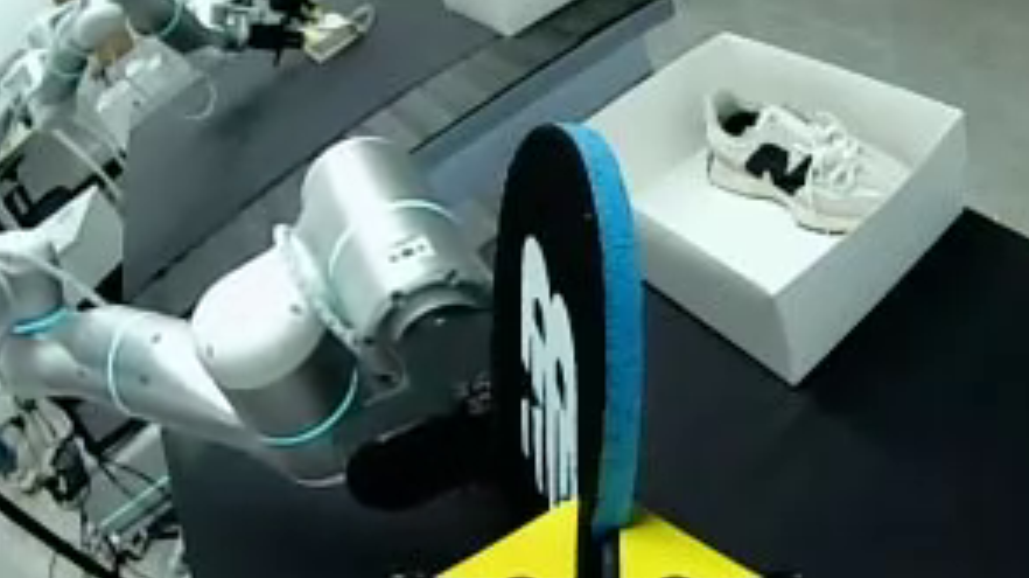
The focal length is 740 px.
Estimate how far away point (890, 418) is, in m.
0.631
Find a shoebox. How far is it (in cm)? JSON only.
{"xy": [810, 292], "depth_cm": 63.0}
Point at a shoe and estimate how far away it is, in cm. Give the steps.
Position in the image: (771, 152)
Endpoints: (777, 198), (816, 112)
Size in the image = √((816 − 777)² + (198 − 112)²) = 94 px
True size ≈ 11.3 cm
Distance = focal length × true size ÷ size in the image = 740 × 11.3 ÷ 94 = 89.0 cm
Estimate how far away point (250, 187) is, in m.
1.433
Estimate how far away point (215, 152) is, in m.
1.660
